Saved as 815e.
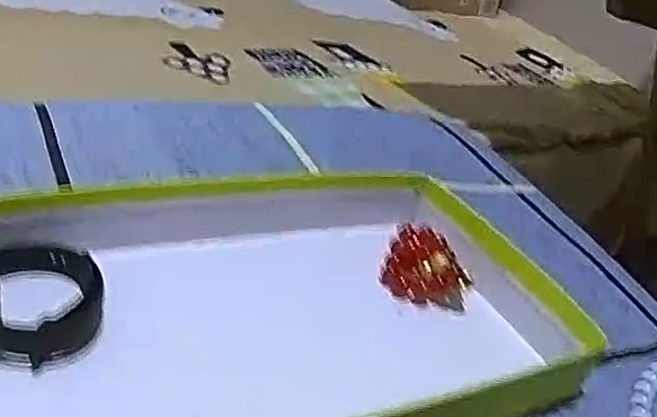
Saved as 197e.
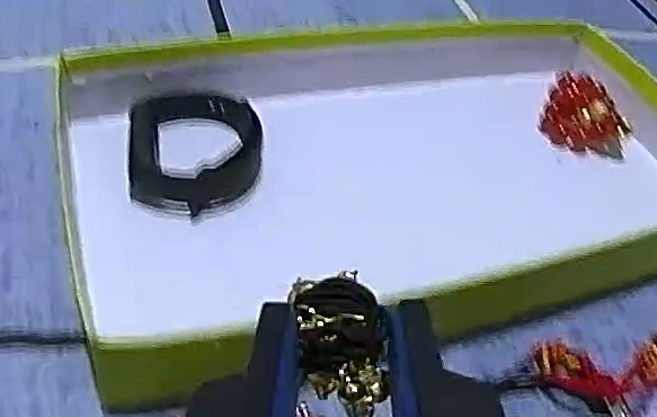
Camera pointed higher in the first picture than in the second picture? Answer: yes
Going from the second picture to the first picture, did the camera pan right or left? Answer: right
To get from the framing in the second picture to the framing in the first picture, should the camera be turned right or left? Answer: right
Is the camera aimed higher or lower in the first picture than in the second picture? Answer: higher
